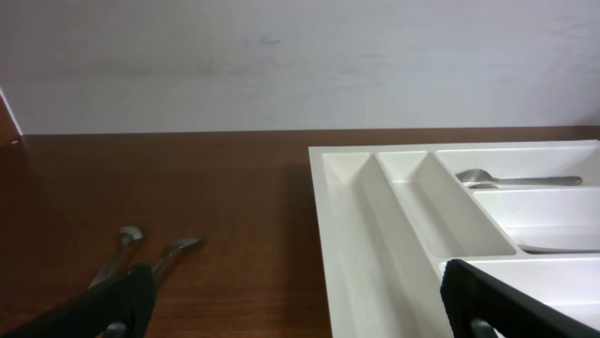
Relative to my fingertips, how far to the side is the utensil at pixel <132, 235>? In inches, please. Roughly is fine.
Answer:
8 in to the left
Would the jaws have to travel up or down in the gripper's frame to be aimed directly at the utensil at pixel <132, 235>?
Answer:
Down
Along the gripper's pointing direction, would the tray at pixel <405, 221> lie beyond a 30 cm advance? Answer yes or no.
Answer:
No
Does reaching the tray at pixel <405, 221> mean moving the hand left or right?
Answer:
Right
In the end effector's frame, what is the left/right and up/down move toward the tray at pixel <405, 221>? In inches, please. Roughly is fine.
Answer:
4 in to the right, 4 in down
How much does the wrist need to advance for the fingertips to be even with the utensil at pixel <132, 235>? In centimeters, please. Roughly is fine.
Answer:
Around 21 cm
